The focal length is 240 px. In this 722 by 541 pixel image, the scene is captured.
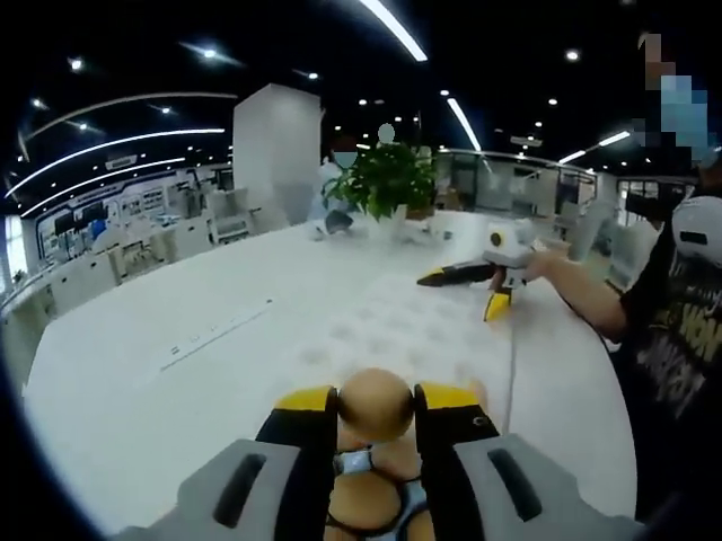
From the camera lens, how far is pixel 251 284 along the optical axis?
0.488 metres

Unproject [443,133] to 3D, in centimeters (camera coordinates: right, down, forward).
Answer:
(171.4, -329.0, 466.1)

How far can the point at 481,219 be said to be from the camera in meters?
1.390

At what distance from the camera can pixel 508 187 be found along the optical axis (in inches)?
188.91

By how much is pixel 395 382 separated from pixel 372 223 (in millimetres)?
733

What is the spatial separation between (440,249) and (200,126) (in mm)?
4933

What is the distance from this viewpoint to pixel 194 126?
114.34 inches

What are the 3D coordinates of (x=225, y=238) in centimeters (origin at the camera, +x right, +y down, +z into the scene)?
(-159.3, -40.3, 225.5)

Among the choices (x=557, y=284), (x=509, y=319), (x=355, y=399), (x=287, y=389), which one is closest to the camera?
(x=355, y=399)

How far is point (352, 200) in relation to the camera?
78.6cm

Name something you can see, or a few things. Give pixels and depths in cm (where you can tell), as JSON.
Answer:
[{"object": "tan egg", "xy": [376, 404], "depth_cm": 9.2}, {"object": "large white table", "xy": [158, 372]}, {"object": "white dimpled egg tray", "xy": [395, 327], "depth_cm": 29.2}, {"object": "potted plant", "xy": [386, 177], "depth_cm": 69.0}]

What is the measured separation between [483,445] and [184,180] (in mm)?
5765

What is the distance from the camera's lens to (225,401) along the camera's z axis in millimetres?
196

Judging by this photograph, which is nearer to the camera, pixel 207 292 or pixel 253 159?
pixel 207 292

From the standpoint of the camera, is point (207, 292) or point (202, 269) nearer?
point (207, 292)

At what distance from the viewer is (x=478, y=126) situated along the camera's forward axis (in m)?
4.183

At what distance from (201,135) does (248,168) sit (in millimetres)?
2035

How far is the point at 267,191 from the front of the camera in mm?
2842
